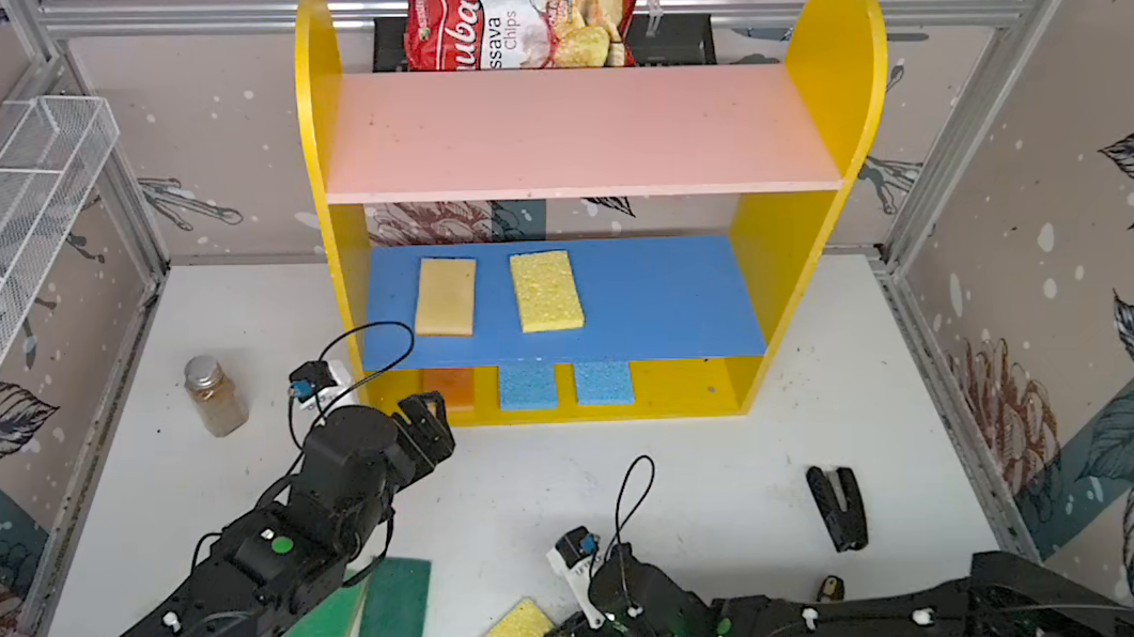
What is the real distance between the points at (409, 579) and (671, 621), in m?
0.334
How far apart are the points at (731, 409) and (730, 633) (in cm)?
43.7
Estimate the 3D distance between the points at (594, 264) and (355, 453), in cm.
52.7
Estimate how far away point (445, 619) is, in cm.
87.4
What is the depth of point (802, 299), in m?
0.867
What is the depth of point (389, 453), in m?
0.599
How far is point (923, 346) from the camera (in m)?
1.175
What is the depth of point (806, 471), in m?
0.976
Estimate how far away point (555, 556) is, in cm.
80.1
